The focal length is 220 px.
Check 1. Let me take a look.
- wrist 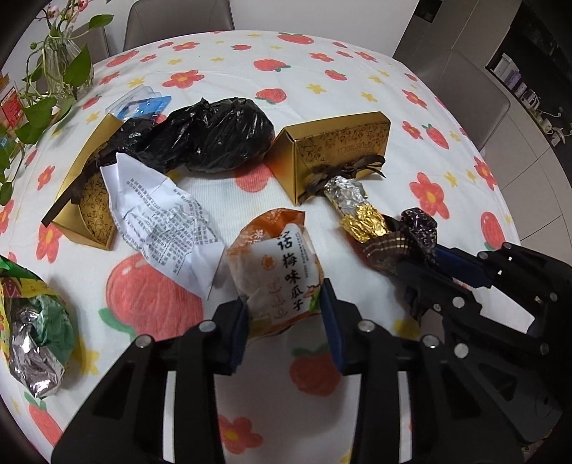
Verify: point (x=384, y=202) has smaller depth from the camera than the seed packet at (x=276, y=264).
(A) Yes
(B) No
(B)
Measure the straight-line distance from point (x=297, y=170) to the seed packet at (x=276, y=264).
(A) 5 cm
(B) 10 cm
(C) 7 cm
(C)
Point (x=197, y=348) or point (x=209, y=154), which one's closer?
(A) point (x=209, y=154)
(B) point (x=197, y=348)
(B)
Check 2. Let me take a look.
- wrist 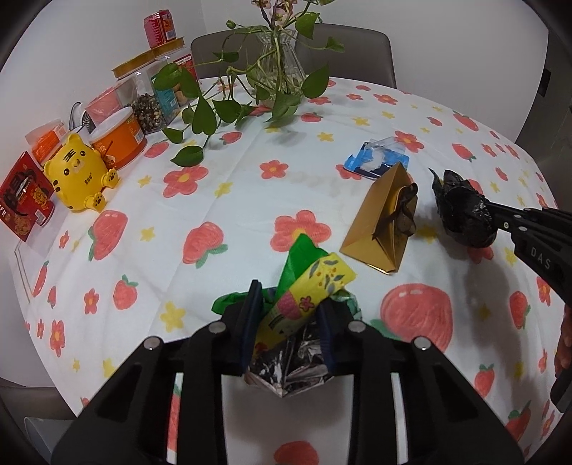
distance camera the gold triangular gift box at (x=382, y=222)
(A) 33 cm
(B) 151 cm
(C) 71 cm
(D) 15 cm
(D)
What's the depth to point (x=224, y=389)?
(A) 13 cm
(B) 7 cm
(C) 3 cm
(A)
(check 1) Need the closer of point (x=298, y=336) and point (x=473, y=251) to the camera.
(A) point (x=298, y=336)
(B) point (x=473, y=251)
(A)
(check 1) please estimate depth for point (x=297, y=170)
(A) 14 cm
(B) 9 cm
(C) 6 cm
(A)
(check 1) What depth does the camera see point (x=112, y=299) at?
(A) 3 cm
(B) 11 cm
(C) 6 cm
(B)
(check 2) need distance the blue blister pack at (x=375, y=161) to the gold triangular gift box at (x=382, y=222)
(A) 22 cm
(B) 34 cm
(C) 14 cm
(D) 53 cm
(C)
